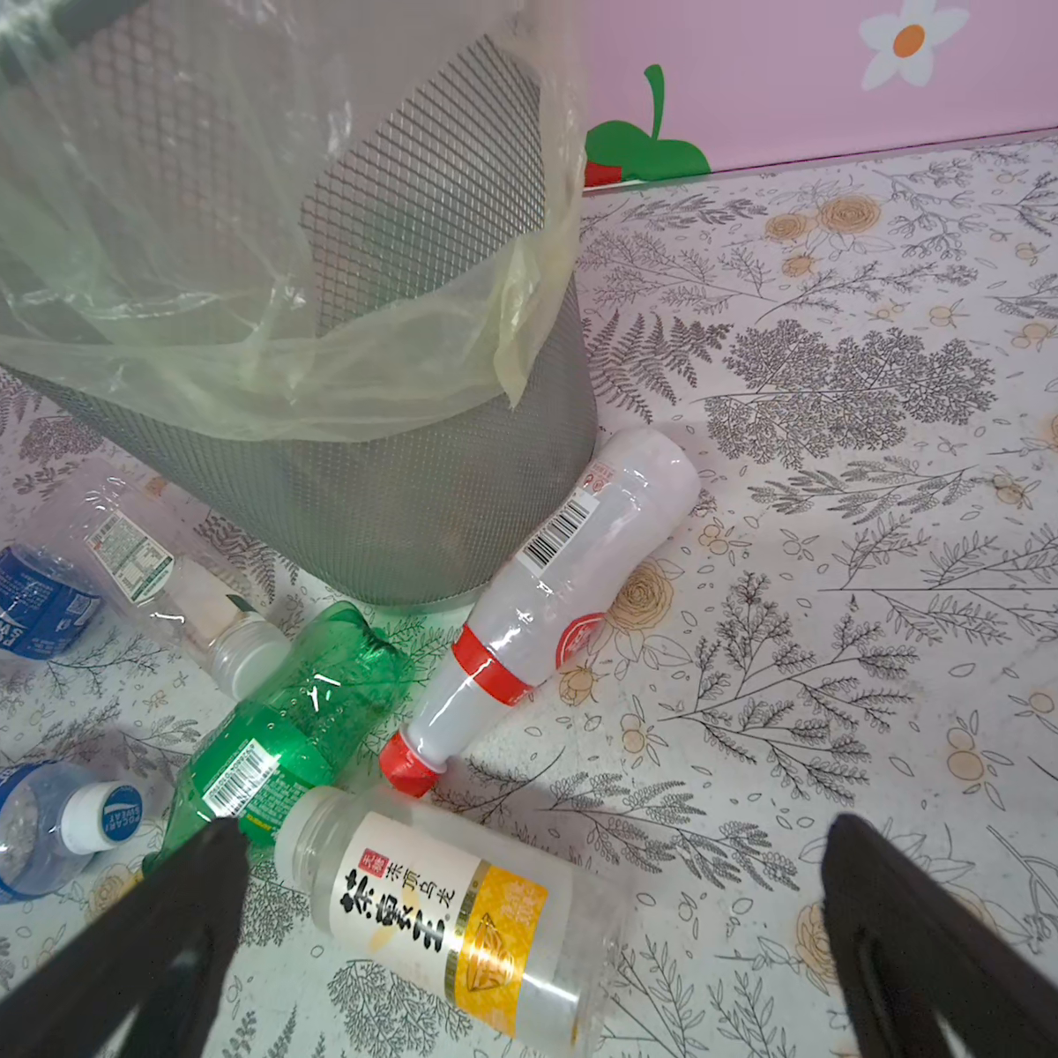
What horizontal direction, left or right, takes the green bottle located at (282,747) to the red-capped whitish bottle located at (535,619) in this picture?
right

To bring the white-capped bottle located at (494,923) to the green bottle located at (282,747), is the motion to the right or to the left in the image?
left

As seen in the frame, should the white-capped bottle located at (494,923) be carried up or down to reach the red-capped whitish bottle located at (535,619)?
up

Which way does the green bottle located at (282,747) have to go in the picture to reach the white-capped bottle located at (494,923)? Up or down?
down

